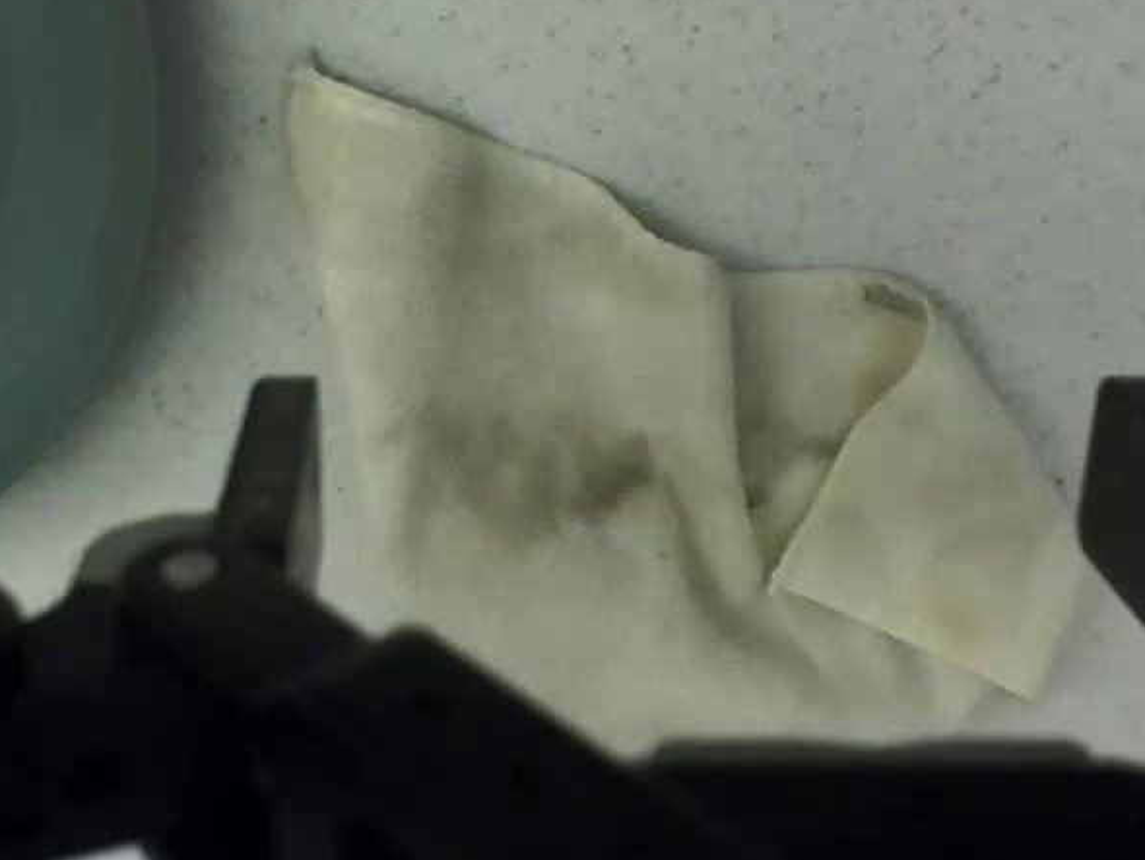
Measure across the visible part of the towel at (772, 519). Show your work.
True size ≈ 19.8 cm
Edges: (343, 366), (1065, 625)
Size in the image = sqrt((1065 - 343)^2 + (625 - 366)^2) = 767 px
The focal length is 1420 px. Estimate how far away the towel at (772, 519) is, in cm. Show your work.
Depth = focal length * true size / size in the image = 1420 * 19.8 / 767 = 36.7 cm
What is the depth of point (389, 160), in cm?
30.2
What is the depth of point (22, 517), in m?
0.360
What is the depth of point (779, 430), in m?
0.342
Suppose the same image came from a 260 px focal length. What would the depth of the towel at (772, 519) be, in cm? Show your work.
Depth = focal length * true size / size in the image = 260 * 19.8 / 767 = 6.7 cm
